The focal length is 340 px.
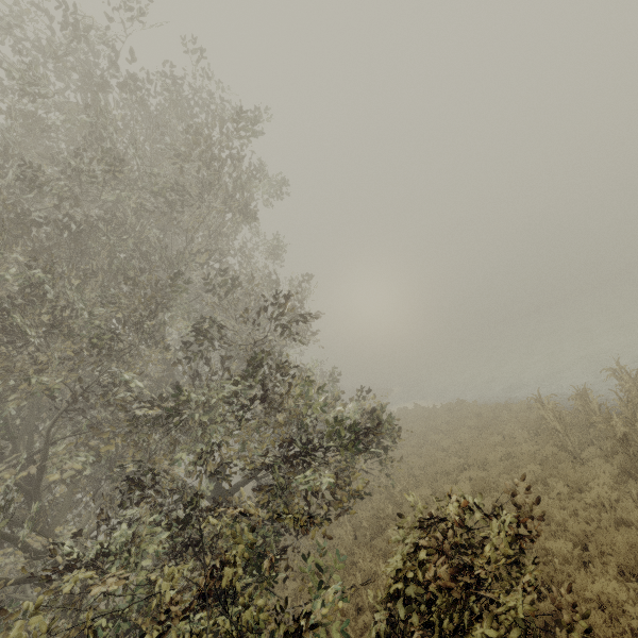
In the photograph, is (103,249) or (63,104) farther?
(63,104)

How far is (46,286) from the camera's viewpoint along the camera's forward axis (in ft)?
16.9

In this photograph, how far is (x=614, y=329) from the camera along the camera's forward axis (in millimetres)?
27041

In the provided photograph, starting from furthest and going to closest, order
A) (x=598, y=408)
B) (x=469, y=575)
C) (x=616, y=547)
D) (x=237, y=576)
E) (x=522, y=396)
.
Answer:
(x=522, y=396) > (x=598, y=408) > (x=616, y=547) > (x=469, y=575) > (x=237, y=576)

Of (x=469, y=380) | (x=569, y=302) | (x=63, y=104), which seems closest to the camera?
(x=63, y=104)

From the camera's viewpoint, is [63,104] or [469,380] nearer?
[63,104]

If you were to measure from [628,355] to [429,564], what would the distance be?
21.4 meters

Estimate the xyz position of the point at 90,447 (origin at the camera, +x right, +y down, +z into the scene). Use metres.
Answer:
(-4.91, 2.76, 7.24)

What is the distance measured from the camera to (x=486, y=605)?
4.50 metres

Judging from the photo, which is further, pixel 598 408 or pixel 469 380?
pixel 469 380

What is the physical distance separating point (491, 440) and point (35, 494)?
48.1 ft

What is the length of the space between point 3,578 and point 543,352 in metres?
34.8

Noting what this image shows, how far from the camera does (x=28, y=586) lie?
7.04 metres

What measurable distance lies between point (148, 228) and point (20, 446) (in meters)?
5.53

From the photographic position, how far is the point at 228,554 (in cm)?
300

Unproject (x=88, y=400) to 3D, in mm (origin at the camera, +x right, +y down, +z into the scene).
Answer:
(-4061, 1437, 5942)

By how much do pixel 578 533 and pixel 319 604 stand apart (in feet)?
20.1

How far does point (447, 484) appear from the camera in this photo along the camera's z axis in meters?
12.4

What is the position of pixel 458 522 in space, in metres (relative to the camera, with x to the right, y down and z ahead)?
(2.15, 3.13, 5.22)

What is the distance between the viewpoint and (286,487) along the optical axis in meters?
6.17

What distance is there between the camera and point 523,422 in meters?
15.4
